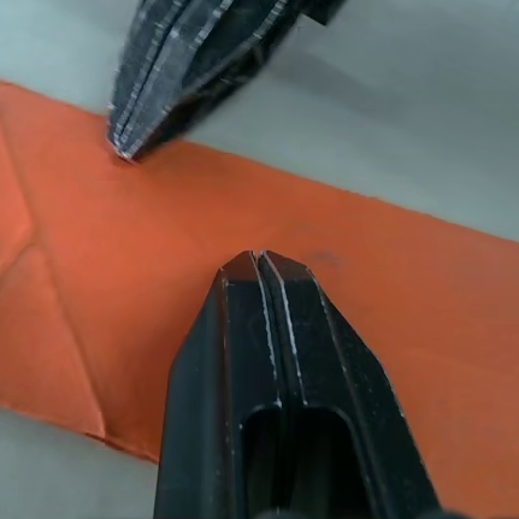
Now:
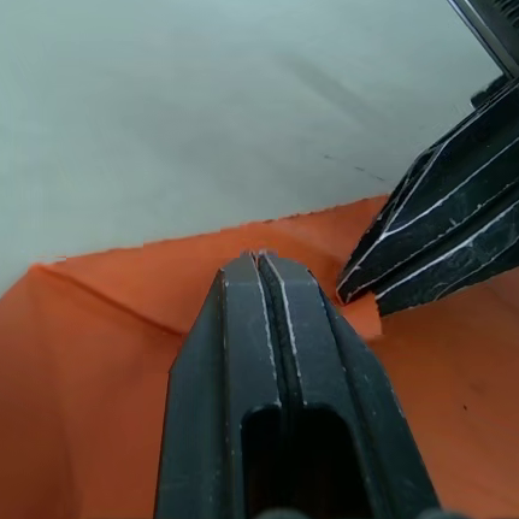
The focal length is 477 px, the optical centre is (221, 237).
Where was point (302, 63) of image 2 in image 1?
out of view
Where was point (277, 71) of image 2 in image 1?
out of view
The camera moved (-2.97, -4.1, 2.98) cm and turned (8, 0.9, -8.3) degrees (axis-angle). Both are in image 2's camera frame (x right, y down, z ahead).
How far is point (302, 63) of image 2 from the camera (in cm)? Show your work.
In image 1: out of view, so can't triangulate
Depth ≈ 18.5 cm
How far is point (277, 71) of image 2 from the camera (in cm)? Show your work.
In image 1: out of view, so can't triangulate
Depth ≈ 17.8 cm
